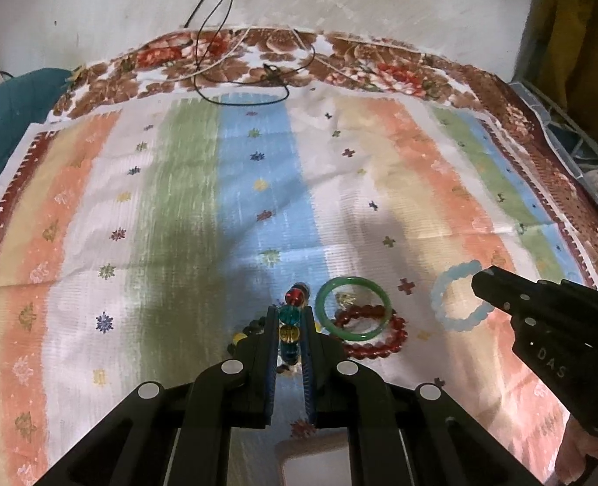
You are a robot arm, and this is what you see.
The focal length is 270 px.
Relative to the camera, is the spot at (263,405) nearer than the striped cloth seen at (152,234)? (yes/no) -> yes
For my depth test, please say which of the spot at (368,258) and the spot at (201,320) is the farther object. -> The spot at (368,258) lies farther out.
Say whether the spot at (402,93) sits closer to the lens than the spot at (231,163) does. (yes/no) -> no
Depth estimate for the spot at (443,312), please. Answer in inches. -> I'd estimate 10.4 inches.
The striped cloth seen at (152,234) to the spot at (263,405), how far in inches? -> Looks like 10.9 inches.
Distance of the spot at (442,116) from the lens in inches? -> Around 22.1 inches.
